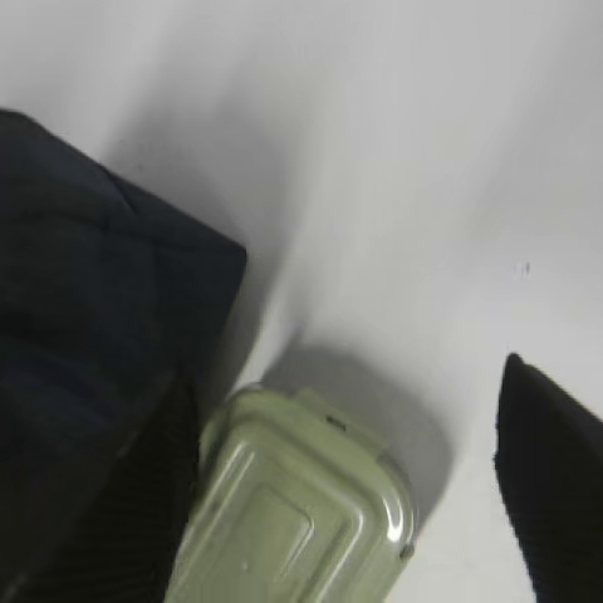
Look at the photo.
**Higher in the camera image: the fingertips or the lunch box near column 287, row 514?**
the fingertips

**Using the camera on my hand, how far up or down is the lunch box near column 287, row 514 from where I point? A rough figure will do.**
down by 123 millimetres

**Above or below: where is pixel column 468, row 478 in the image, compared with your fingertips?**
below

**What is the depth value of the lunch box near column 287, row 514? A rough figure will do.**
257 millimetres

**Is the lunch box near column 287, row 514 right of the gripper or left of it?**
left

